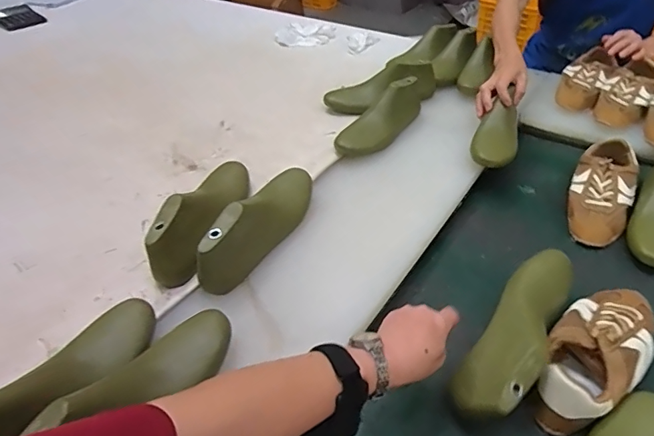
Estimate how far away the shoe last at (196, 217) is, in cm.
70.1
